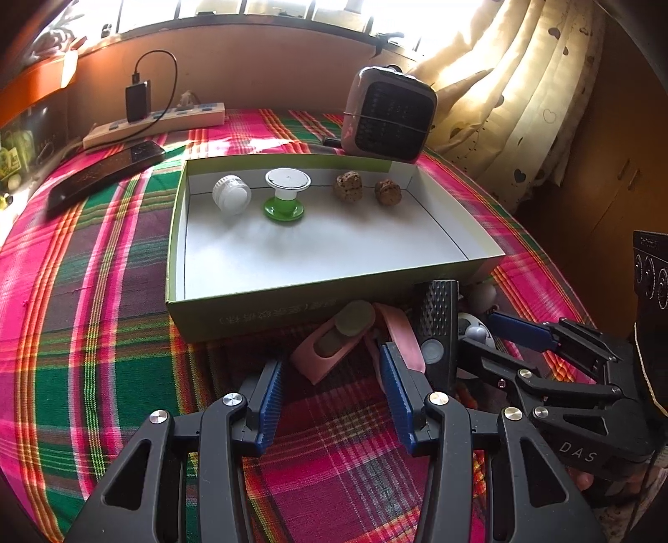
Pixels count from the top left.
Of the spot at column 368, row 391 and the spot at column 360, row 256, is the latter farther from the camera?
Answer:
yes
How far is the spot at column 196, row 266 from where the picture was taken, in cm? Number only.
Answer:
14.5
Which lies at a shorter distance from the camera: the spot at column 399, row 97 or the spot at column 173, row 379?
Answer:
spot at column 173, row 379
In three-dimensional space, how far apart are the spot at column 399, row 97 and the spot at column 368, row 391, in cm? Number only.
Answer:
31.6
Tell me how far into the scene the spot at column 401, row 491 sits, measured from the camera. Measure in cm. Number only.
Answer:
9.2
